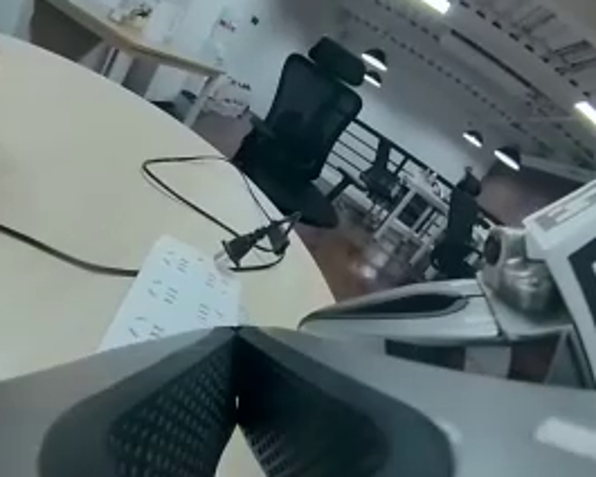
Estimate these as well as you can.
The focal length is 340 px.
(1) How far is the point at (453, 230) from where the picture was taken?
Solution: around 282.4 cm
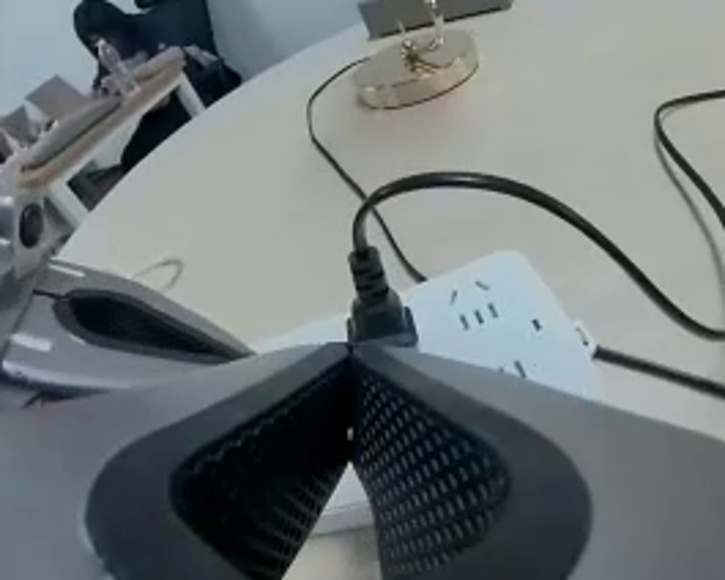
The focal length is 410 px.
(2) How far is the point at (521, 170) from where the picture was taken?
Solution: around 26.1 cm
